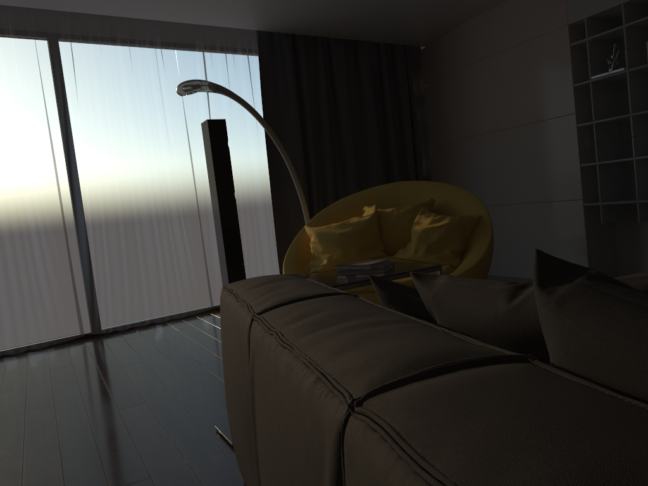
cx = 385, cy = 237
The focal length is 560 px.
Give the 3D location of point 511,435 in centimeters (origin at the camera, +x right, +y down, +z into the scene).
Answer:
(11, 17, 49)

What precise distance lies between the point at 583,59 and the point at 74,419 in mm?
4297

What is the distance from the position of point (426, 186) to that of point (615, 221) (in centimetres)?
156

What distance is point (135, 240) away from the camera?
480 centimetres

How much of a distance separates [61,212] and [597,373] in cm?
479

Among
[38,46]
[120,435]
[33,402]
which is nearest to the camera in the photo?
[120,435]

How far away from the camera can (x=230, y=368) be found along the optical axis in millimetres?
1577

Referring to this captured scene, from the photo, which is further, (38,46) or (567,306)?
(38,46)

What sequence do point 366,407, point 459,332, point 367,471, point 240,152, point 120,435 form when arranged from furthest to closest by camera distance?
point 240,152, point 120,435, point 459,332, point 366,407, point 367,471

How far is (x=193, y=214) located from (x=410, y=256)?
240 centimetres

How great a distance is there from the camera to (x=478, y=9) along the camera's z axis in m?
5.07

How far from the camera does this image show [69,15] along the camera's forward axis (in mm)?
4546

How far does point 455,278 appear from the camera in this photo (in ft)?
3.26

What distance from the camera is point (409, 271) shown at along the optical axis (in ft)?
7.98

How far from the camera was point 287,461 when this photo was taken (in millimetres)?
900

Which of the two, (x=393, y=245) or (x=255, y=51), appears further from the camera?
(x=255, y=51)

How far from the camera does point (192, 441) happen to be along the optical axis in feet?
7.39

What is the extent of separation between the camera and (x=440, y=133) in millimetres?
6136

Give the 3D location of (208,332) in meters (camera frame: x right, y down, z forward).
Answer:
(-1.37, 0.74, 4.33)

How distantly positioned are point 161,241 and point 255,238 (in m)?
0.88

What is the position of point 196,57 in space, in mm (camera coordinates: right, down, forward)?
(-1750, -1673, 5168)

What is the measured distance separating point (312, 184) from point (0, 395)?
3084 millimetres

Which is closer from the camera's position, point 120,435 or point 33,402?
point 120,435
